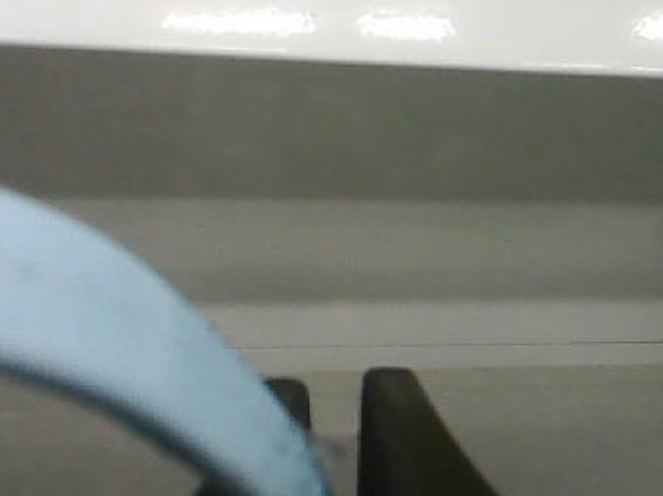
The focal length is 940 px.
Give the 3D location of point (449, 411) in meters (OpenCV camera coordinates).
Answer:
(0.079, 0.109, 0.639)

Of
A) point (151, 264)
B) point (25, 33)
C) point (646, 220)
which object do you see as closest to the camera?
point (25, 33)

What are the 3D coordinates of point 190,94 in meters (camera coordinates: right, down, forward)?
(-0.089, -0.096, 0.587)

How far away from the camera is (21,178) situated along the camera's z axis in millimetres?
586

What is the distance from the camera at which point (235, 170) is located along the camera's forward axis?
611 mm

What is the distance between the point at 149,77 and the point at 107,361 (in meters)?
0.522

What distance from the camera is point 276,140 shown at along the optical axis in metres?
0.608

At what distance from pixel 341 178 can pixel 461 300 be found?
132 mm

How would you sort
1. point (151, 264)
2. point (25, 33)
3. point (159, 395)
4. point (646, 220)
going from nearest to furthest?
point (159, 395) < point (25, 33) < point (151, 264) < point (646, 220)

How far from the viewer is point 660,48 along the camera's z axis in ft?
0.845

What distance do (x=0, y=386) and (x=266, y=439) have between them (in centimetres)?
56.3

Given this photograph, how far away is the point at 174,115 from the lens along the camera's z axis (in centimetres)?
59.0

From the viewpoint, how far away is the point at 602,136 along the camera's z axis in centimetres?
65.5

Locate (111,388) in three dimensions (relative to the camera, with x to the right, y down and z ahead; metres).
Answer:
(-0.018, 0.011, 0.078)

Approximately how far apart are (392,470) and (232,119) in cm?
52.1

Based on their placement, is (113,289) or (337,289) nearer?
(113,289)

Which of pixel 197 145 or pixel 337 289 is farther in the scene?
pixel 337 289

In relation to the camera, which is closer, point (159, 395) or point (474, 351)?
point (159, 395)

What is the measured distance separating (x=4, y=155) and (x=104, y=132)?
0.061 meters

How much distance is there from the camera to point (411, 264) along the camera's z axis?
661 mm

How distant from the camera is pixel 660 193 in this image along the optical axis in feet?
2.236

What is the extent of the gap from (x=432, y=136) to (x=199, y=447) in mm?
563

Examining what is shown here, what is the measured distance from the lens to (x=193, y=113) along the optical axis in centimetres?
59.2
